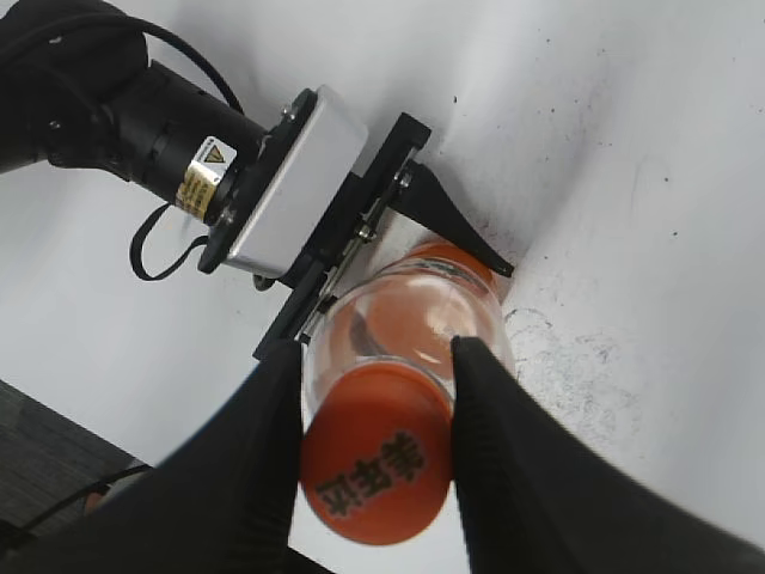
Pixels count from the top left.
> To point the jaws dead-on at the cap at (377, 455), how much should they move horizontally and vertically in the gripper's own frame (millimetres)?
1 millimeter left, 2 millimeters down.
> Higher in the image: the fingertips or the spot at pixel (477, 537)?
In the image, the fingertips appear higher than the spot at pixel (477, 537).
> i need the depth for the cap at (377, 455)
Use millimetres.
106 millimeters.
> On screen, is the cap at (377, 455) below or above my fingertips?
In the camera image, the cap at (377, 455) is below the fingertips.
